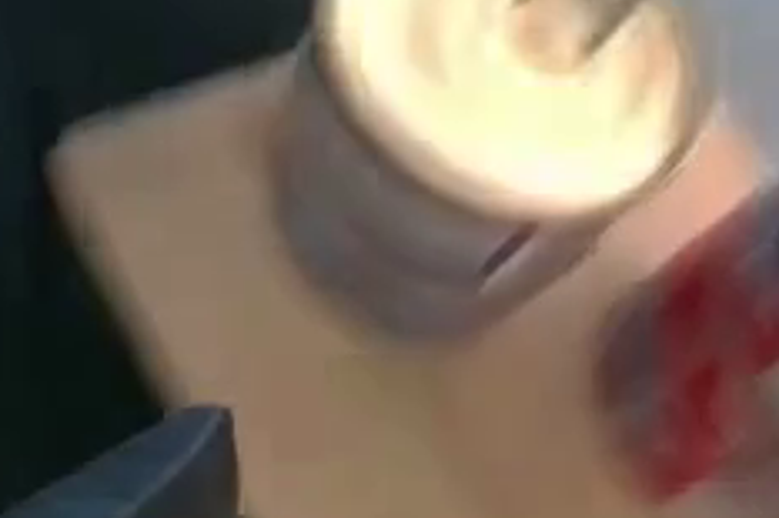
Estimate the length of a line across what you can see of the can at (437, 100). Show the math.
Physical span ≈ 8.4 cm
Edge pixels: (295, 80), (689, 138)
Apparent span = √((689 − 295)² + (138 − 80)²) = 398 px
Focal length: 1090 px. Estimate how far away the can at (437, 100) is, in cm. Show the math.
Depth = focal length × physical span ÷ apparent span = 1090 × 8.4 ÷ 398 = 23.0 cm
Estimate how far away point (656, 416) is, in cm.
25.8
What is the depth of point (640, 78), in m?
0.234
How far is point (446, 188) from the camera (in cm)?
20.4
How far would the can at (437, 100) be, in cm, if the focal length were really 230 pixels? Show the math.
Depth = focal length × physical span ÷ apparent span = 230 × 8.4 ÷ 398 = 4.9 cm
